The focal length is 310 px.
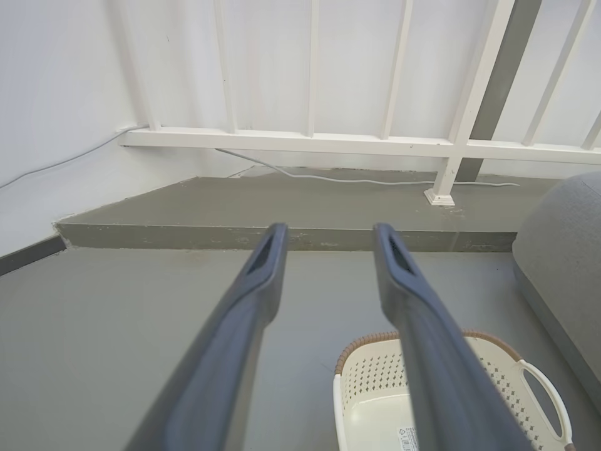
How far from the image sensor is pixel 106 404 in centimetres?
51.9

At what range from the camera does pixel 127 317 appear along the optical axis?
2.131 ft

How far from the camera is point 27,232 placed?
72.3cm

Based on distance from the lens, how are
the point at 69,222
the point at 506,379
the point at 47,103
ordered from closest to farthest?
the point at 506,379 < the point at 47,103 < the point at 69,222

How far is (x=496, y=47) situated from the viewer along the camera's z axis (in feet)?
2.065

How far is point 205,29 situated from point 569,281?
0.975 metres

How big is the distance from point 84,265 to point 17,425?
1.175 feet

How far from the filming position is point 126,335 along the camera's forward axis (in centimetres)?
61.9

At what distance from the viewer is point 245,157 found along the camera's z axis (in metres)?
0.889

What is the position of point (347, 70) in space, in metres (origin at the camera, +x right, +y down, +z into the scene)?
(0.143, -0.469, 0.896)

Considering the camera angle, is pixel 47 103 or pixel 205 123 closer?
pixel 47 103

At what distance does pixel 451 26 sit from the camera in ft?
2.684

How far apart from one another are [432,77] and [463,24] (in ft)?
0.515

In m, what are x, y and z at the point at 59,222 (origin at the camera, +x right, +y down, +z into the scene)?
(-0.587, -0.009, 0.761)

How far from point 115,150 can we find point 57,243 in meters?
0.278

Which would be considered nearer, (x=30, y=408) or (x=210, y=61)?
(x=30, y=408)

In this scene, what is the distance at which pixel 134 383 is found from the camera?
0.546 metres

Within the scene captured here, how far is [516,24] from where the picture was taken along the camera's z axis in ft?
2.475

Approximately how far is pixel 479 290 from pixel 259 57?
0.867 m

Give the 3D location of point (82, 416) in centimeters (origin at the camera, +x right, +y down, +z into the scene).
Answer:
(-35.1, 30.9, 50.4)

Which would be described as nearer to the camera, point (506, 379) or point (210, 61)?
point (506, 379)

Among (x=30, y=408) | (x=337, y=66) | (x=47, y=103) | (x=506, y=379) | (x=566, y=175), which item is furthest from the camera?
(x=566, y=175)

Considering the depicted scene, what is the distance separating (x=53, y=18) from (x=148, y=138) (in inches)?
11.04
